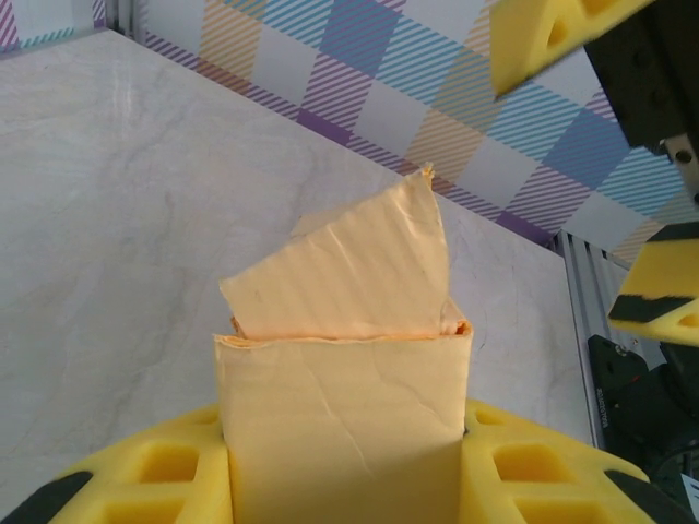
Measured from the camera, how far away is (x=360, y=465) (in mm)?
67

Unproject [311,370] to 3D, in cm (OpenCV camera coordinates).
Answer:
(-0.5, 1.6, 6.4)

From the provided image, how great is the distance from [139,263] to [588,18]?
33.6cm

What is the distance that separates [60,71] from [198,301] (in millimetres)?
356

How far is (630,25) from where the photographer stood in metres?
0.155

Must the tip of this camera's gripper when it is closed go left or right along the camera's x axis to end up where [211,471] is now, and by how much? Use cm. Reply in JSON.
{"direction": "left", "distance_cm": 2.0}

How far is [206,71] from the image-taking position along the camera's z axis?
26.31 inches

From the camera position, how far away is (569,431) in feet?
1.270

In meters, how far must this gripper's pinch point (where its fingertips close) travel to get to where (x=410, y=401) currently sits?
0.031

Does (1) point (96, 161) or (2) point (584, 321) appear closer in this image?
(1) point (96, 161)

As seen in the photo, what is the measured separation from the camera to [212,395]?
297 mm

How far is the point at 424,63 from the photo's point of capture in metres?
0.574

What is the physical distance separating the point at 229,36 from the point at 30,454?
588 mm

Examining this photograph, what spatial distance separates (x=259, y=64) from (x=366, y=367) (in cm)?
66.7

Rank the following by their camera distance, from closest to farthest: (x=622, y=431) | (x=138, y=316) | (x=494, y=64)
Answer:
(x=494, y=64) < (x=138, y=316) < (x=622, y=431)

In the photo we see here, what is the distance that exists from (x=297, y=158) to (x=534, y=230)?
1.281 ft

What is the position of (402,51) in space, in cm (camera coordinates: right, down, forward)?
(7.9, -28.4, 57.3)

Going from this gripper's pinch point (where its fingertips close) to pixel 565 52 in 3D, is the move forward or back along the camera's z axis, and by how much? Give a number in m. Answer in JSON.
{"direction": "forward", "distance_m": 0.021}

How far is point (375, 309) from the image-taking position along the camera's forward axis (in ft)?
0.215

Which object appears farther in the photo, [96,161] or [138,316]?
[96,161]

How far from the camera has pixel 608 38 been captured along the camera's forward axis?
16.3 centimetres

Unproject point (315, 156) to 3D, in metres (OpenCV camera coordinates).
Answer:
(-0.036, -0.138, 0.553)

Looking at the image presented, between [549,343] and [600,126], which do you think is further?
[600,126]

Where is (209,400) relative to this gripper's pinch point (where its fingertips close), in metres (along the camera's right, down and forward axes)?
(-0.093, 0.059, 0.201)

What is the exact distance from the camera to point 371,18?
559mm

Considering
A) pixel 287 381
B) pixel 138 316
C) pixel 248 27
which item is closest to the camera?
pixel 287 381

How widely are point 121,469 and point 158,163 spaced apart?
1.411 feet
